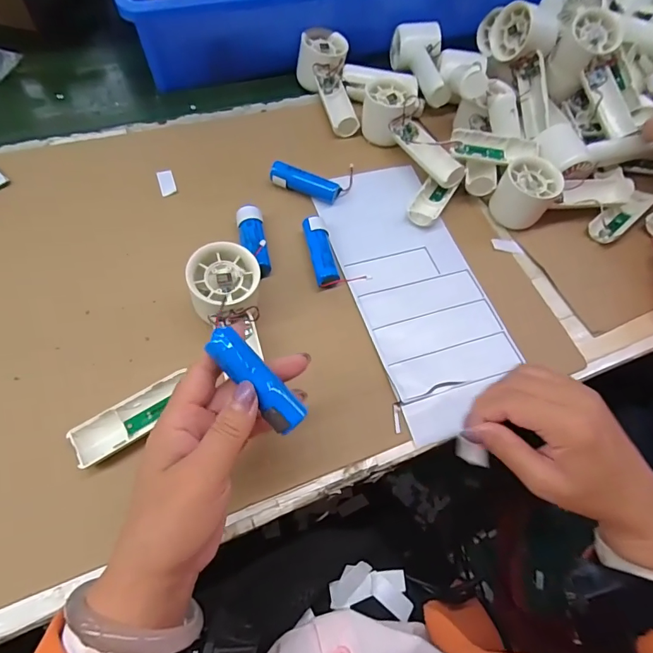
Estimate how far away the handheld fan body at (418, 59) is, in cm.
55.6
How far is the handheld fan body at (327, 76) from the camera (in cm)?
53.7
